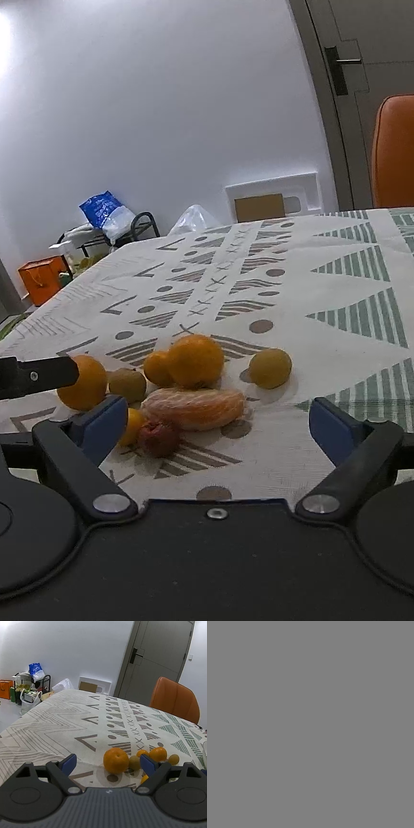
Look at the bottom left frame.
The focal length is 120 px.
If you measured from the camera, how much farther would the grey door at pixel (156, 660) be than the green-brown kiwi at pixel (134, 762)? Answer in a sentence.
The difference in camera distance, the grey door at pixel (156, 660) minus the green-brown kiwi at pixel (134, 762), is 1158 mm.
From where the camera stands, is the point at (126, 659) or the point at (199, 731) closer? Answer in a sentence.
Of the two, the point at (126, 659) and the point at (199, 731), the one nearest the camera is the point at (199, 731).
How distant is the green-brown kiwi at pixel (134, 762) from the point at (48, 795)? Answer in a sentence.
In the real scene, the point at (48, 795) and the green-brown kiwi at pixel (134, 762) are separated by 161 mm, point to point.
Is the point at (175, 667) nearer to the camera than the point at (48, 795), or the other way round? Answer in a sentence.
Comparing the point at (48, 795) and the point at (175, 667), the smaller distance from the camera belongs to the point at (48, 795).
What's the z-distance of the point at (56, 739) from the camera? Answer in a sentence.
The point at (56, 739) has a depth from the camera of 209 mm.
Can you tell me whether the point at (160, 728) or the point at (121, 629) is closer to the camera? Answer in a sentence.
The nearer to the camera, of the point at (160, 728) and the point at (121, 629), is the point at (160, 728).
